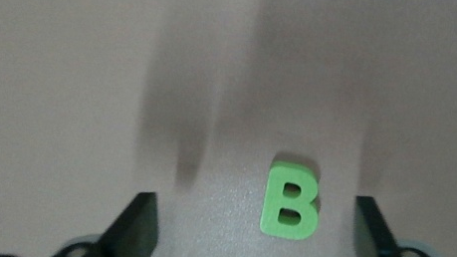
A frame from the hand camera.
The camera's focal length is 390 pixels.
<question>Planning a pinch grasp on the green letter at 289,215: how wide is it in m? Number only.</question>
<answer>0.022</answer>
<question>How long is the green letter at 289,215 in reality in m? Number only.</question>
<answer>0.033</answer>
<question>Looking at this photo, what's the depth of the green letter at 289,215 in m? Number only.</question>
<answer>0.174</answer>
